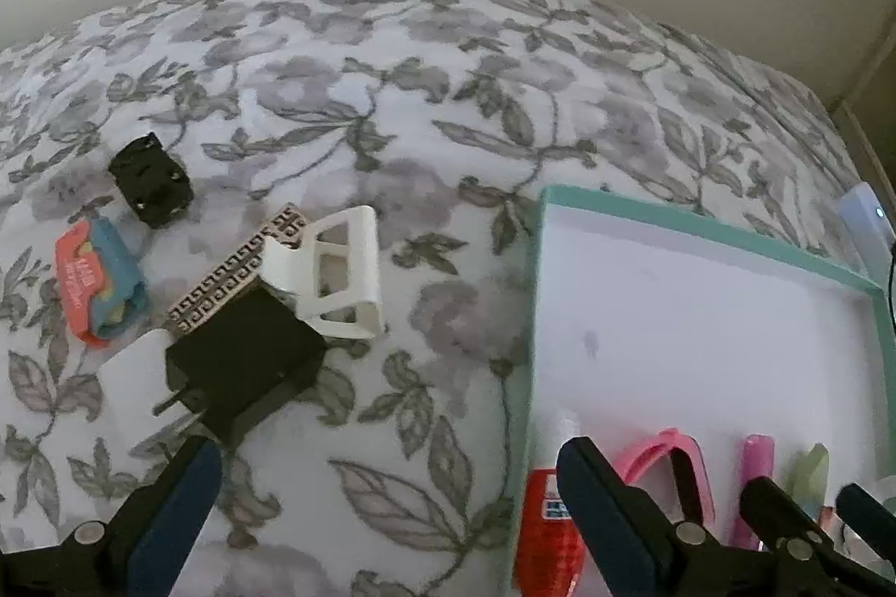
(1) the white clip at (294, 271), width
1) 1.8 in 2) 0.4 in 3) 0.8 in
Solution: 1) 1.8 in
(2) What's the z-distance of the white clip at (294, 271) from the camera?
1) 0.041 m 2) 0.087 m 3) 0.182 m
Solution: 3) 0.182 m
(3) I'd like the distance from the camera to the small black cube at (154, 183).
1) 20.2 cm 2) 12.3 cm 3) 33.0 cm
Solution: 1) 20.2 cm
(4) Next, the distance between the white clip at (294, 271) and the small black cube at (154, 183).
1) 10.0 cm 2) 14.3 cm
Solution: 1) 10.0 cm
